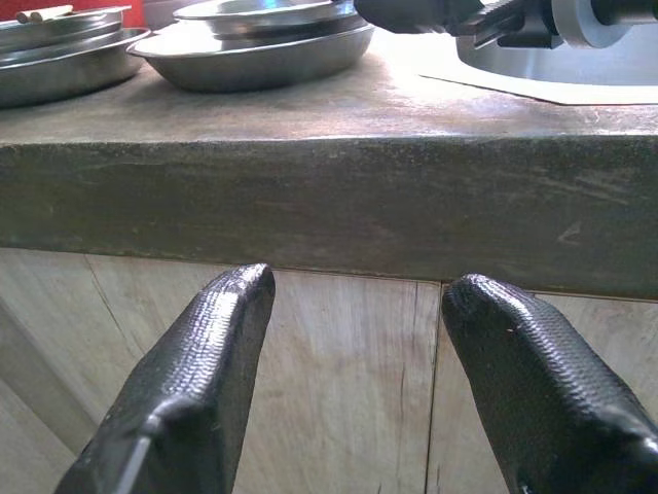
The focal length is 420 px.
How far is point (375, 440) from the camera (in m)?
0.384
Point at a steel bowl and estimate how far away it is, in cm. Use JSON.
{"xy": [69, 74], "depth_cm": 30.5}
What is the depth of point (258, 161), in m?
0.205
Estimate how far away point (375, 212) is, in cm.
20.7
